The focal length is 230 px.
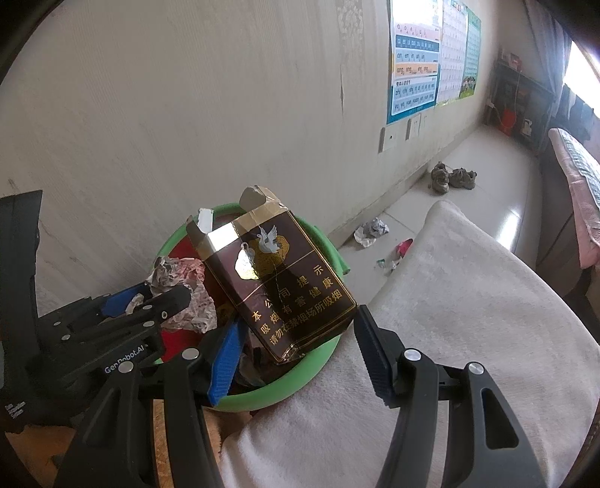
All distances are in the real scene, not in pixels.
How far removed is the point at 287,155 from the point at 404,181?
652mm

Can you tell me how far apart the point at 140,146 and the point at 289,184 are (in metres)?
0.317

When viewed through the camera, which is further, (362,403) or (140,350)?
(362,403)

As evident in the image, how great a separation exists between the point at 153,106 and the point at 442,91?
3.355 ft

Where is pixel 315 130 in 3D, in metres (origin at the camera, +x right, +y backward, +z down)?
(0.030, -0.428, -0.253)

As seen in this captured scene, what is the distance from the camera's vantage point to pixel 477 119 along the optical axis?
1.250 m

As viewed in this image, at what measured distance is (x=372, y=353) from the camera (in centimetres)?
8.4

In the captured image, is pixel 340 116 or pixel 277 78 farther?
pixel 340 116

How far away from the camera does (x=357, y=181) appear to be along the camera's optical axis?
648 mm

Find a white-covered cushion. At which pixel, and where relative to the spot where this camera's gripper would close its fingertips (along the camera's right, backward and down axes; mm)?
(450,319), offset (162, -76, 36)

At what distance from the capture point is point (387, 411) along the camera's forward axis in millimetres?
166

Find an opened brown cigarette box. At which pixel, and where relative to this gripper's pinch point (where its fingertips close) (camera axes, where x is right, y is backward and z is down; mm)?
(281, 285), offset (-10, 22, -21)

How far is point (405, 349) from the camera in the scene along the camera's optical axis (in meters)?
0.078

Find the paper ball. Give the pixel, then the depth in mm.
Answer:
(201, 309), 189 mm

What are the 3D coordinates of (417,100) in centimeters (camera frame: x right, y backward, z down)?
(39.7, -58.4, -51.8)

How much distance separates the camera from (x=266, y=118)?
34.2 cm

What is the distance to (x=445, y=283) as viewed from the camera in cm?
22.8

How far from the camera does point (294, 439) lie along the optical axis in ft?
0.526

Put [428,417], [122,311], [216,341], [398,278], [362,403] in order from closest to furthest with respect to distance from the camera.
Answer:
[428,417]
[216,341]
[122,311]
[362,403]
[398,278]

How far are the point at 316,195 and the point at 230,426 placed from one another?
0.517 m
